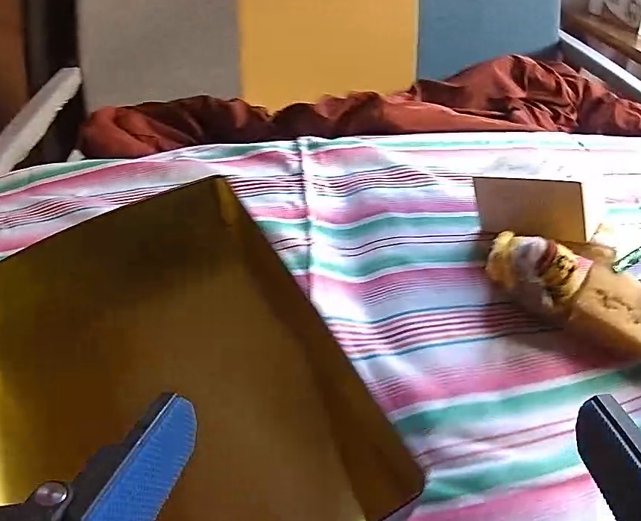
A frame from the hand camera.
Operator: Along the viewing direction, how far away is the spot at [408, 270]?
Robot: ~13.3 inches
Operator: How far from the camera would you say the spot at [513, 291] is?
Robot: ~11.7 inches
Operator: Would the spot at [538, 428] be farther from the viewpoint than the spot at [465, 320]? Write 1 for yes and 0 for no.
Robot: 0
